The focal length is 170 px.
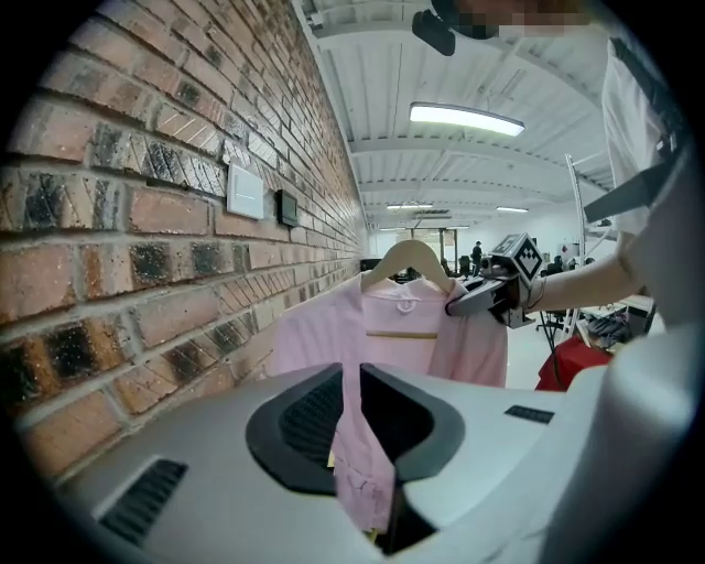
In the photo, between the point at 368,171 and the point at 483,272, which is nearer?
the point at 483,272

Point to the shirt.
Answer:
(358, 440)

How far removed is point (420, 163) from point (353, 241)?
2260 mm

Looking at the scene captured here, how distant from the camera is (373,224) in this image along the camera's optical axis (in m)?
4.281

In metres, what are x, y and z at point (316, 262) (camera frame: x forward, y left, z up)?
(0.662, 0.142, 0.076)

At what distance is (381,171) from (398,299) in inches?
135.34

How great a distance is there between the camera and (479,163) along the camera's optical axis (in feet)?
7.262

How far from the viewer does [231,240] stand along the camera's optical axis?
24.4 centimetres

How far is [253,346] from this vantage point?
0.937 ft

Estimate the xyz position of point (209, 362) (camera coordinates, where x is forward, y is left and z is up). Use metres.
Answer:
(0.184, 0.207, -0.119)

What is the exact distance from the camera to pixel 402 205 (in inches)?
145.46

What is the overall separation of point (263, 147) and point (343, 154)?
1.355 meters

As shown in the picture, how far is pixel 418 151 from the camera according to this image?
6.157ft

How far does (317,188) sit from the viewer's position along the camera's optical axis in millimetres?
678

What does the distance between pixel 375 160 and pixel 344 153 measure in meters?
1.456

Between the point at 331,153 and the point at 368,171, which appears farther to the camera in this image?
the point at 368,171

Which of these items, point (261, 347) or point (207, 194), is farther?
point (261, 347)

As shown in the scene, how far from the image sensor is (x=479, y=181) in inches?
112.43
